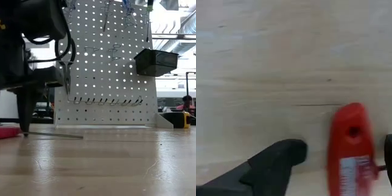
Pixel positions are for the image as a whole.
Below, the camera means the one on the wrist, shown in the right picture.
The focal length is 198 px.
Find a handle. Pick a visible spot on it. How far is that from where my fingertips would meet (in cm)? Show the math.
Where the fingertips would meet: at (339, 145), depth ≈ 11.0 cm
Handle: at (350, 159), depth ≈ 9.9 cm
Ahead = object depth - fingertip depth = 9.9 - 11.0 = -1.1 cm
Right of the fingertips ≈ 0.5 cm
Down from the fingertips ≈ 0.5 cm
Distance = √(ahead² + right² + down²) = √((-1.1)² + 0.5² + 0.5²) = 1.3 cm
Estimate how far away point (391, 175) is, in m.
0.094
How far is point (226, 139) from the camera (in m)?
0.099
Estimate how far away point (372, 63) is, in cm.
9.3
